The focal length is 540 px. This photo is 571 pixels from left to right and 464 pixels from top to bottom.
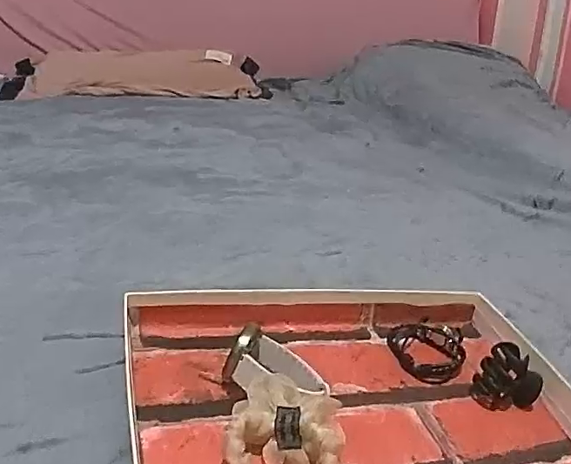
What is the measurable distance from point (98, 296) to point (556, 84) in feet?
5.829

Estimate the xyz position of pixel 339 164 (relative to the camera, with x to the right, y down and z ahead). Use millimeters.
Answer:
(98, -125, 969)

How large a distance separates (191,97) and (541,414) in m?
1.230

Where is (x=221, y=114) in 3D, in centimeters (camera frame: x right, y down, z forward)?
(-14.1, -27.9, 123.7)

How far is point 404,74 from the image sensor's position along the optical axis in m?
1.607

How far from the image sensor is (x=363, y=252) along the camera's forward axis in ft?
2.021

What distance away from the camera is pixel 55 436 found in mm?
288

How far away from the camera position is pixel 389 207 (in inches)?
31.25

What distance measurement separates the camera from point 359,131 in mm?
1302

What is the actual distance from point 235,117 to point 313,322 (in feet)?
2.829

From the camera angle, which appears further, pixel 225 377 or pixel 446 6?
pixel 446 6

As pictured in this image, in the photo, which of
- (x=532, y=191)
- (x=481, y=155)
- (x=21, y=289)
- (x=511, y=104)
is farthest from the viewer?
(x=511, y=104)

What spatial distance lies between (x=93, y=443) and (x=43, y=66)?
1.539 metres

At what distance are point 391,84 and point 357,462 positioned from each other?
1424 mm

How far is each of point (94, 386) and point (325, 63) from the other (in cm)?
172.7

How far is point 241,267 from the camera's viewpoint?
0.538 m

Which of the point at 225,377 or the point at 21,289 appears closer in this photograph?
the point at 225,377

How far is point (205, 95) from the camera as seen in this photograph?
149.3 cm

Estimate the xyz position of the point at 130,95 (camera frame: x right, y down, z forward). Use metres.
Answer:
(-0.409, -0.393, 1.421)

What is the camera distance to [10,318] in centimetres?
39.9

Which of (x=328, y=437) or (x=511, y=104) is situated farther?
(x=511, y=104)

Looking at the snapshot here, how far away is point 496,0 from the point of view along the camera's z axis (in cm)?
195.0

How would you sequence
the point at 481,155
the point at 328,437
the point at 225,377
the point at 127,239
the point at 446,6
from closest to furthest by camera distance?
the point at 328,437 → the point at 225,377 → the point at 127,239 → the point at 481,155 → the point at 446,6
